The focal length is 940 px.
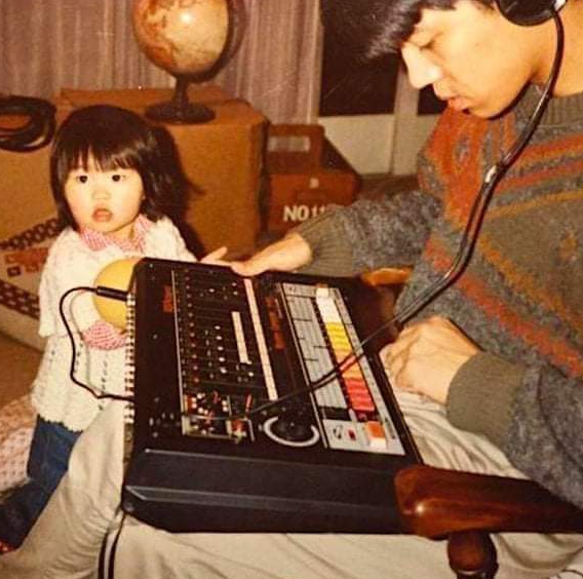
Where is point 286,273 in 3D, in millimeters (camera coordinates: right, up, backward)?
(-7, 23, -1354)

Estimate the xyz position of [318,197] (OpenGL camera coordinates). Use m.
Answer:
(0.09, 0.29, -2.98)

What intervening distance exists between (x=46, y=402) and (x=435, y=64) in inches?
35.8

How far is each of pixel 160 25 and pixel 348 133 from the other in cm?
117

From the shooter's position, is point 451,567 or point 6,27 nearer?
point 451,567

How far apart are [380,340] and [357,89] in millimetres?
2543

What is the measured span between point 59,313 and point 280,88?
1837 millimetres

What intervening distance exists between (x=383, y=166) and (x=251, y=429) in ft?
9.33

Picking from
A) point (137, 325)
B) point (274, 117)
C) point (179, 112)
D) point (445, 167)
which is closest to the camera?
point (137, 325)

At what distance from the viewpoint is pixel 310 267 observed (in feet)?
4.64

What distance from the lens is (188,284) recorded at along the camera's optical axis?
126cm

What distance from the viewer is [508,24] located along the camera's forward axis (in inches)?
41.3

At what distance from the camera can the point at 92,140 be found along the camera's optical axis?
1.57m

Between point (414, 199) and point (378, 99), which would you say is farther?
point (378, 99)

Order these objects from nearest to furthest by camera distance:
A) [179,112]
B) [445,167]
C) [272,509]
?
1. [272,509]
2. [445,167]
3. [179,112]

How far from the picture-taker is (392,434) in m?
1.00

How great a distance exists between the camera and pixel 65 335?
5.26 ft

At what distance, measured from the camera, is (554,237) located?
3.61ft

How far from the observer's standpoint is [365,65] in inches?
45.5

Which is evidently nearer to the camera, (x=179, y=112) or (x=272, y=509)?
(x=272, y=509)

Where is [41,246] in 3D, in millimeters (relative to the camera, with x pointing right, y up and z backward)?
(-643, 110, -2401)

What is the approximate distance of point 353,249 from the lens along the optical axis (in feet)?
4.66

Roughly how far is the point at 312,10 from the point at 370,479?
2455 mm
